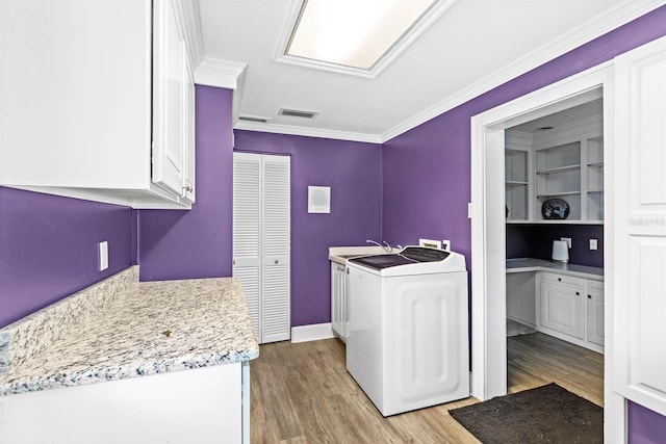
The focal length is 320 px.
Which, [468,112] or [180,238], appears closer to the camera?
[180,238]

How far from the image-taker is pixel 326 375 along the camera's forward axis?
2656 mm

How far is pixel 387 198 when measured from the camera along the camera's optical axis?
3588mm

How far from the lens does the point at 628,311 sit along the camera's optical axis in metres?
1.44

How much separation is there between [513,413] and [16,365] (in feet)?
8.27

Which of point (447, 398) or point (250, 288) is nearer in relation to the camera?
point (447, 398)

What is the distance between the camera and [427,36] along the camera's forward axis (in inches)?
67.7

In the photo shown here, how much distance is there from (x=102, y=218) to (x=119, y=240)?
0.26 m

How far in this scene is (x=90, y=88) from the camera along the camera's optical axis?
83 centimetres

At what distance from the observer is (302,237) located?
3.44 meters

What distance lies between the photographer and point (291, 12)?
1.52m

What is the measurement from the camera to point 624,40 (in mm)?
1499

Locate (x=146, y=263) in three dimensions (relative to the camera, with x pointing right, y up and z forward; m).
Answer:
(-1.12, -0.25, 1.95)

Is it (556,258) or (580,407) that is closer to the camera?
(580,407)

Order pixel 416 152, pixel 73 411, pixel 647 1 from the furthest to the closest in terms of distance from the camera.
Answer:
pixel 416 152 → pixel 647 1 → pixel 73 411

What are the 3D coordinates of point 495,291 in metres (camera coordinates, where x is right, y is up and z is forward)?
(1.17, -0.50, 2.32)

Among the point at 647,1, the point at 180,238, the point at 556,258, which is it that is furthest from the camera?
the point at 556,258

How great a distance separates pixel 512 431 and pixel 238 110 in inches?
121

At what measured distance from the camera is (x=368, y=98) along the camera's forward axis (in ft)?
8.48

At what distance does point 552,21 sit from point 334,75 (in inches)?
47.9

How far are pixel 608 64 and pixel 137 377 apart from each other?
2.26 meters

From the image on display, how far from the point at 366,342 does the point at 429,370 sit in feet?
1.49

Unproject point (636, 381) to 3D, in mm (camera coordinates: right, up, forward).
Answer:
(1299, -682, 1387)
